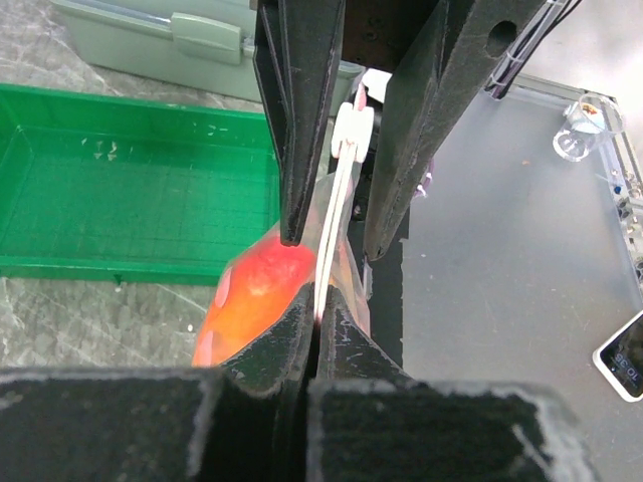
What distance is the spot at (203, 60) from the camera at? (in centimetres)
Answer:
About 62.4 cm.
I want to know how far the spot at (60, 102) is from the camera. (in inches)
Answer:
About 22.1 in.
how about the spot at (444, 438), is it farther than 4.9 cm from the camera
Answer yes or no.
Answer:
No.
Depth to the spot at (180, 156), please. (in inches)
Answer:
About 24.3 in.
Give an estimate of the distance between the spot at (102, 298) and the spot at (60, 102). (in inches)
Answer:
About 10.3 in.
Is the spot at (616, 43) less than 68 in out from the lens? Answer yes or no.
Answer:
Yes.
